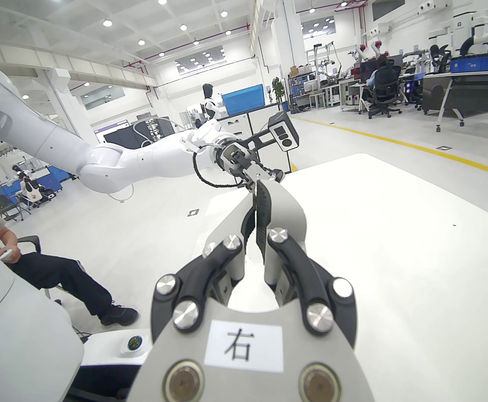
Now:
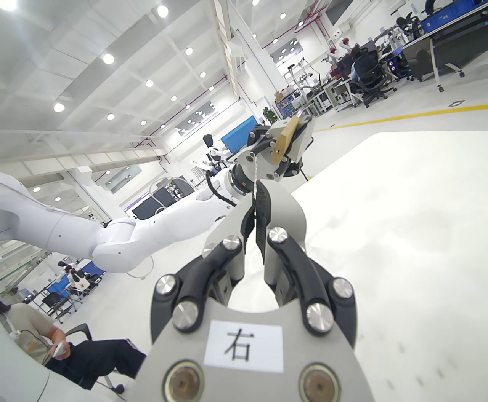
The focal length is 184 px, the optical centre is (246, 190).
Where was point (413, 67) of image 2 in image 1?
[425, 98]
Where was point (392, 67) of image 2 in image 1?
[407, 89]
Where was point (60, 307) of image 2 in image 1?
[6, 212]
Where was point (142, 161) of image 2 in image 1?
[128, 85]
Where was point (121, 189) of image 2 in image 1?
[97, 107]
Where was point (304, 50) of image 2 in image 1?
[336, 33]
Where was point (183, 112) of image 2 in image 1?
[189, 46]
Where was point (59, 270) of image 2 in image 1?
[12, 174]
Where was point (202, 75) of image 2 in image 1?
[223, 14]
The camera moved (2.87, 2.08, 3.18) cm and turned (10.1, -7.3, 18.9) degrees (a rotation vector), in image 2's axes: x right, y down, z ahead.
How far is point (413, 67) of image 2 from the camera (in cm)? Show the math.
In image 1: (425, 98)
Lens distortion: too large to triangulate
Estimated depth ≈ 278.3 cm
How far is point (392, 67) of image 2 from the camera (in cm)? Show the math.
In image 1: (407, 89)
Lens distortion: too large to triangulate
Estimated depth ≈ 350.5 cm
